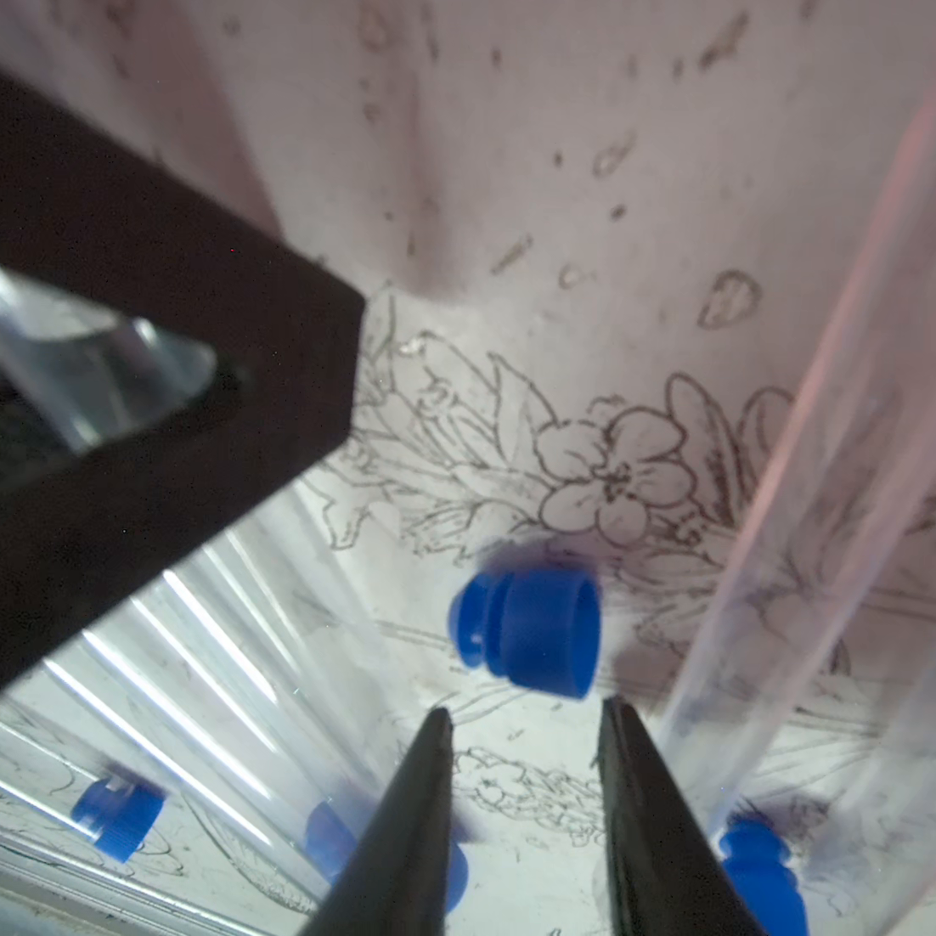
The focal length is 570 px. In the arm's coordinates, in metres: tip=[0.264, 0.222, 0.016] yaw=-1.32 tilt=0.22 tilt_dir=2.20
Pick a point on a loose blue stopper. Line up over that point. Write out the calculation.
Loose blue stopper: at (527, 632)
Spot straight below the gripper: (543, 689)
Gap right in the image: about -0.001 m
Gap up in the image: about 0.026 m
Image right, in the arm's axes = (cos(yaw), sin(yaw)) = (cos(-1.32), sin(-1.32)) = (0.248, -0.969)
Image up, in the arm's axes = (-sin(yaw), cos(yaw)) = (0.969, 0.248)
Move = gap right * image right + gap up * image up = -0.001 * (0.248, -0.969) + 0.026 * (0.969, 0.248) = (0.025, 0.007) m
Target = tip + move = (0.264, 0.222) + (0.025, 0.007) = (0.289, 0.229) m
Distance to move = sqrt(0.025^2 + 0.007^2) = 0.026 m
Lined up already (within 0.02 m)? 0.026 >= 0.02, so no
